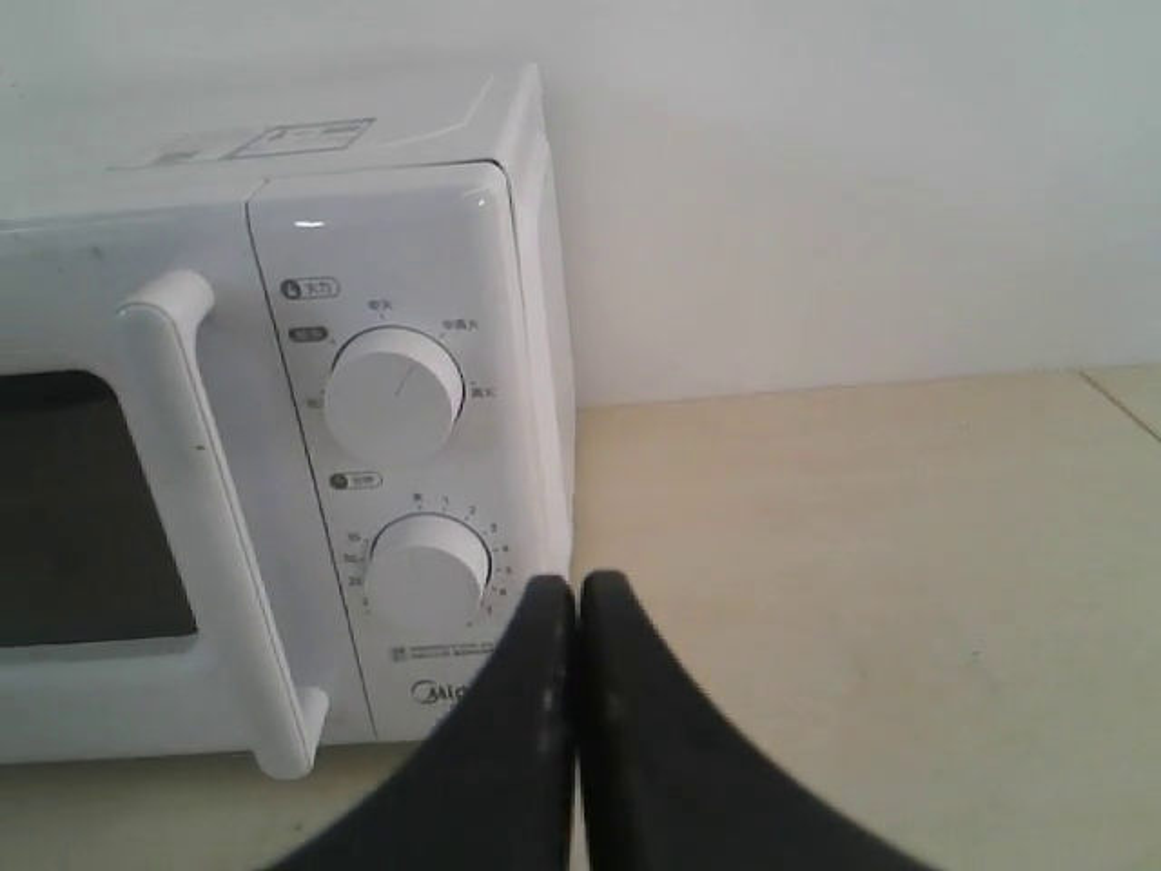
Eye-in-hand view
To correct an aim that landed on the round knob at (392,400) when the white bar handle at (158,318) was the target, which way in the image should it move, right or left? Left
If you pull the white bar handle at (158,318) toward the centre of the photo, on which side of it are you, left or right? Right
